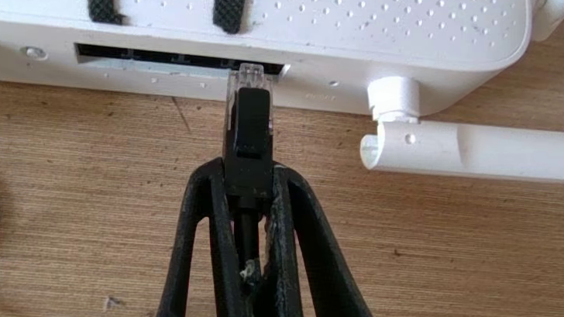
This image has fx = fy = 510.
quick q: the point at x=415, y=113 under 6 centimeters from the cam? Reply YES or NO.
NO
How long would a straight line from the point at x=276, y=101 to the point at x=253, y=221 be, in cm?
It comes to 5.8 centimeters.
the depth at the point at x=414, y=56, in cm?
Its depth is about 13.9 centimeters.
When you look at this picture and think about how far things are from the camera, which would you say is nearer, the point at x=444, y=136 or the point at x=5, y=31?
The point at x=5, y=31 is closer to the camera.
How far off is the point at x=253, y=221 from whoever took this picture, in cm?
I'd estimate 11.3 centimeters.
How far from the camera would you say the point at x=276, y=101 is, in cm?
Maybe 16.1 centimeters.
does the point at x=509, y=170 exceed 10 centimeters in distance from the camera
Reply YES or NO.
YES
